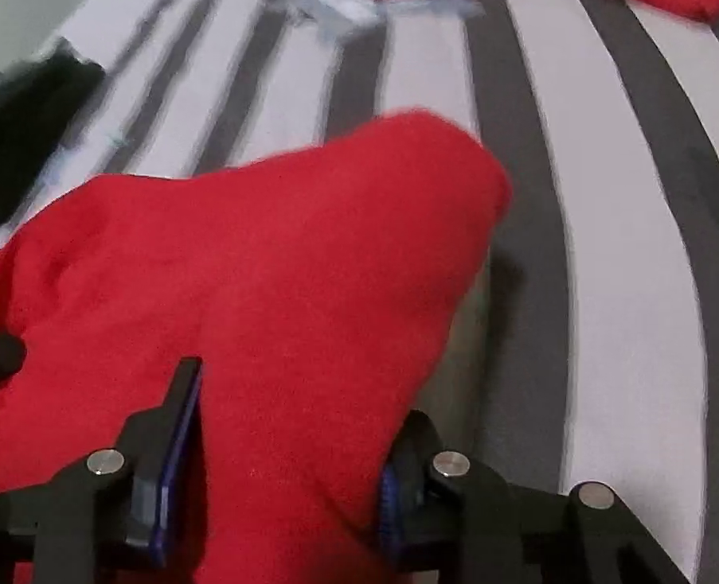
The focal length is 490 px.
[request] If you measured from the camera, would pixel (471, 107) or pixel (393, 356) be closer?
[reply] pixel (393, 356)
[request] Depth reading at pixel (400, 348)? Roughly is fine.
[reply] 11 centimeters
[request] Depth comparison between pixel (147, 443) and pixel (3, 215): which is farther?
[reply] pixel (3, 215)
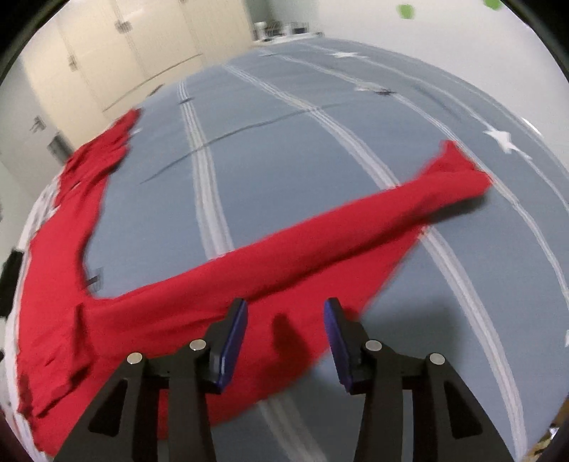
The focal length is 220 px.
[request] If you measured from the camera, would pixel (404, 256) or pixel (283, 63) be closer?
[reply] pixel (404, 256)
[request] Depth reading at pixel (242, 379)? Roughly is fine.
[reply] 13 centimeters
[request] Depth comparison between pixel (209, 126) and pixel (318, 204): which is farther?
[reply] pixel (209, 126)
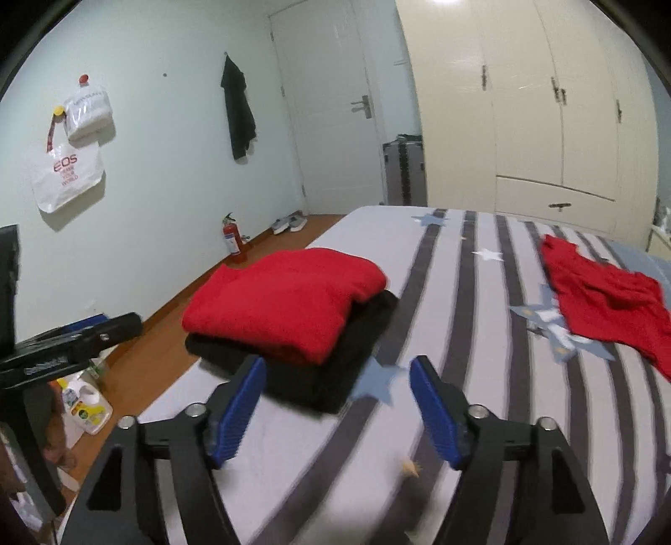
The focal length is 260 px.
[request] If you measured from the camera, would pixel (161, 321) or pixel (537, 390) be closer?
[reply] pixel (537, 390)
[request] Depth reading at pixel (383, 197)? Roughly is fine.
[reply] 200 centimeters
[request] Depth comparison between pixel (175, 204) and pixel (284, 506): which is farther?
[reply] pixel (175, 204)
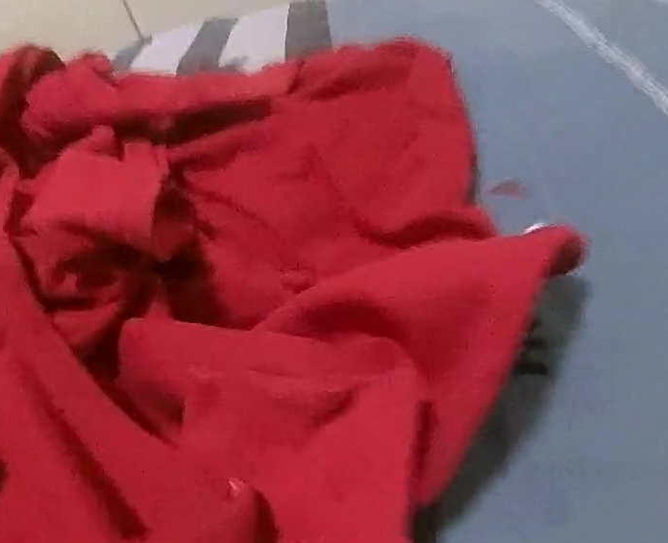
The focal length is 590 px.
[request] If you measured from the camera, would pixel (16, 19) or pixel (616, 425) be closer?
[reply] pixel (616, 425)
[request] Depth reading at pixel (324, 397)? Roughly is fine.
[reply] 19 centimeters
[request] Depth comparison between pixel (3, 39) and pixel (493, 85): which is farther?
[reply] pixel (3, 39)
